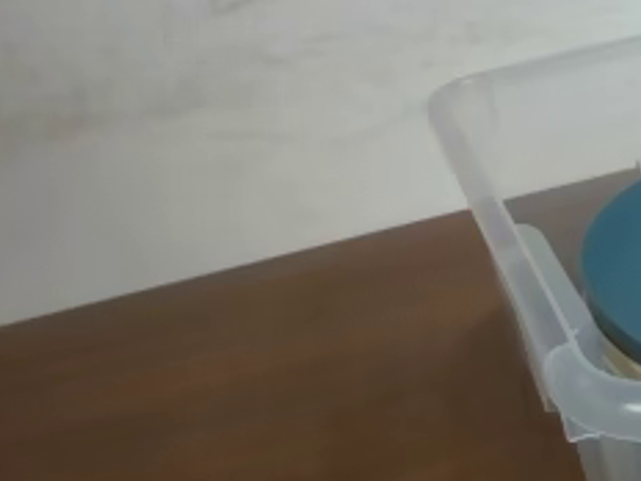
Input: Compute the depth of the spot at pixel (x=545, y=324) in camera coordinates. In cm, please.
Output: About 20.8 cm from the camera.
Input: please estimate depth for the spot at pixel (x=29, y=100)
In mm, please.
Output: That's 610 mm.
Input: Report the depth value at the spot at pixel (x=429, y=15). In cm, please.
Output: About 58.0 cm from the camera.
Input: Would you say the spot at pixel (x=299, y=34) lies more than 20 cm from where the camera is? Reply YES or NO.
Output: YES.
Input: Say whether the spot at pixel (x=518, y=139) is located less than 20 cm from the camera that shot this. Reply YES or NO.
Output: NO.
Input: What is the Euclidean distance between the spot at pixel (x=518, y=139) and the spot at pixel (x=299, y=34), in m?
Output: That's roughly 0.215 m.
